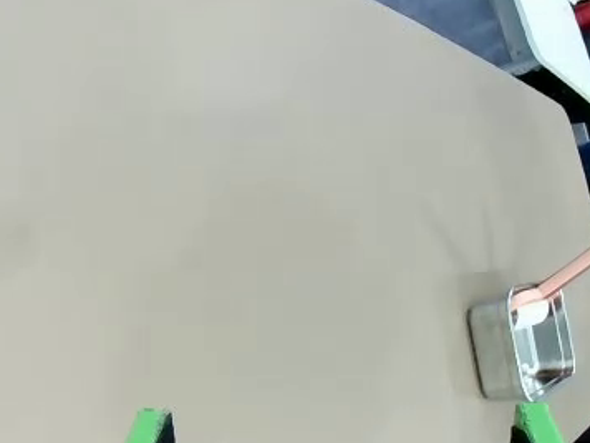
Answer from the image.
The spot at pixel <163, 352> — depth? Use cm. 35.2cm.
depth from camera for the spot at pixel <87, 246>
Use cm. 33.4cm.
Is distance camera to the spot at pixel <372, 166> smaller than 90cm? Yes.
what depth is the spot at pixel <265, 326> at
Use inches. 16.4in.
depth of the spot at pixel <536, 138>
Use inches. 37.8in.
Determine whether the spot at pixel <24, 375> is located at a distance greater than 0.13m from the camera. Yes.
